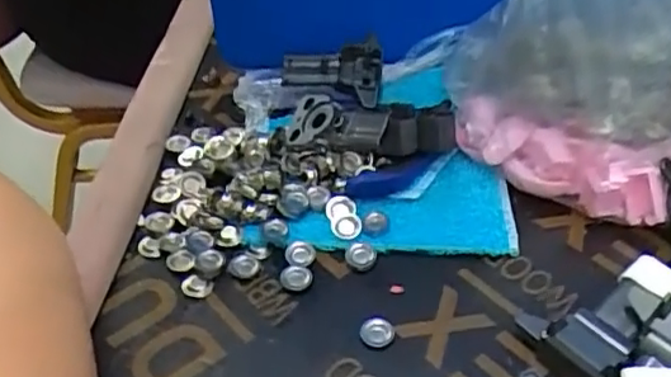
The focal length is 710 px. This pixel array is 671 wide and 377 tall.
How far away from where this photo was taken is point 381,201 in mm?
356

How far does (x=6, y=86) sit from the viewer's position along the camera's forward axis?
94.4cm

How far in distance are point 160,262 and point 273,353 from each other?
0.255 feet

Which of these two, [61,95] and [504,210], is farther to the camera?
[61,95]

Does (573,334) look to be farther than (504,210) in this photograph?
No

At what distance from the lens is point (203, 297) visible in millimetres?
324

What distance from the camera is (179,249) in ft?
1.122

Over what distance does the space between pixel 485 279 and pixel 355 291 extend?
6.1 cm

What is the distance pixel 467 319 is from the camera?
12.38 inches

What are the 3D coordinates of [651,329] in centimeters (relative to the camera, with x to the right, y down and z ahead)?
(12.1, 5.4, 27.2)

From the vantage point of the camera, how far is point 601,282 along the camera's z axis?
1.062 ft

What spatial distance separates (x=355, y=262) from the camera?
336 millimetres

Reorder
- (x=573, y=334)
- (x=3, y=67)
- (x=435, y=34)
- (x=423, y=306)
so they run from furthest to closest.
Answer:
(x=3, y=67), (x=435, y=34), (x=423, y=306), (x=573, y=334)

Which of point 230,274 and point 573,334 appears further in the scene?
point 230,274

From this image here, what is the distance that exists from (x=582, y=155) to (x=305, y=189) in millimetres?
141

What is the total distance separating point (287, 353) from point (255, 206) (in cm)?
8.2

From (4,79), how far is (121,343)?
74.7 cm

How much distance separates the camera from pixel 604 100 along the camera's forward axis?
348 millimetres

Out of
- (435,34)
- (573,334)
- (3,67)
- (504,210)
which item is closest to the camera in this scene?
(573,334)

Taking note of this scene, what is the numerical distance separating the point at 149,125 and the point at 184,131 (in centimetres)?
2.1

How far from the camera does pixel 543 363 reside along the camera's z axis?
29.1 cm

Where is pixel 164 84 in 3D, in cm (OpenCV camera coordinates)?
(-10.7, -6.5, 44.4)

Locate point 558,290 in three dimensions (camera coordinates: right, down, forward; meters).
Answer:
(0.101, 0.046, 0.323)
